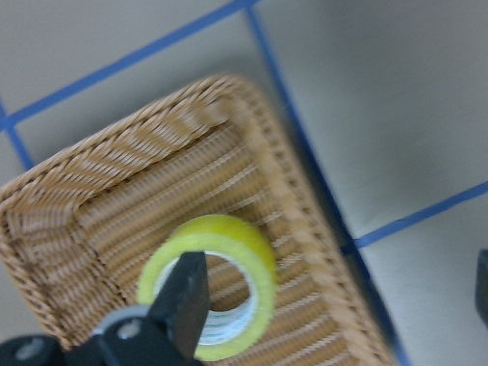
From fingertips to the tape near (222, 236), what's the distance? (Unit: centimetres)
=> 21 cm
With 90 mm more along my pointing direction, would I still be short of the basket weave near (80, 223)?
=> yes
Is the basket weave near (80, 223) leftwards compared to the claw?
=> yes
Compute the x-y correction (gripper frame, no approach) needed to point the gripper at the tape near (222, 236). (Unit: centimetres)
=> left 8 cm and down 7 cm
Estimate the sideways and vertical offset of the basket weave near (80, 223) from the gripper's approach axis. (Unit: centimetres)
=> left 22 cm and down 8 cm
